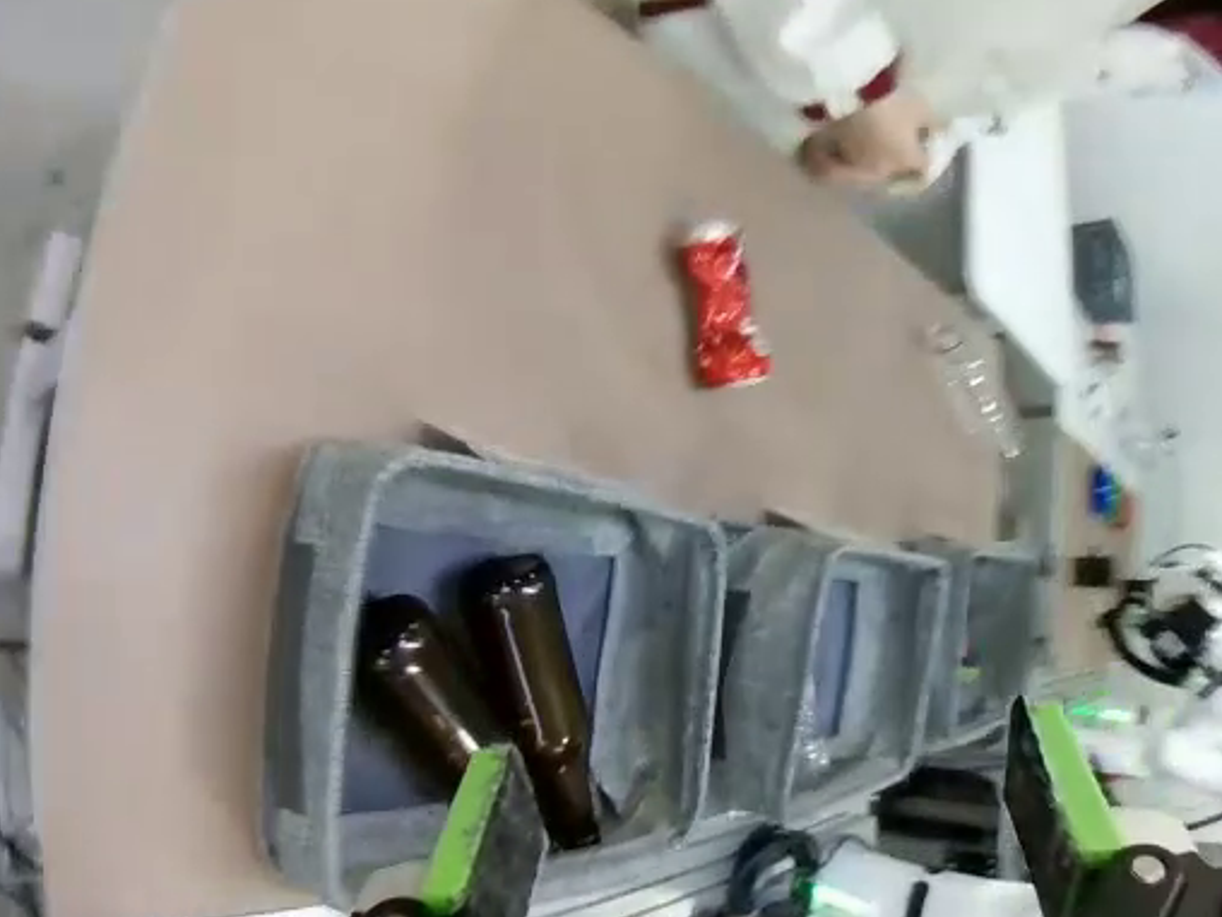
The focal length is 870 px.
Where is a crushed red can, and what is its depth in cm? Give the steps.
Position in the image: (732, 357)
Endpoints: (713, 223), (736, 383)
Apparent size = sqrt((736 - 713)^2 + (383 - 223)^2) = 162 px
True size: about 12.2 cm
Distance = focal length * true size / apparent size = 870 * 12.2 / 162 = 65.5 cm
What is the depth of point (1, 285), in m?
0.849
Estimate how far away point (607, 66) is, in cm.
57.7
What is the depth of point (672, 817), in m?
0.566
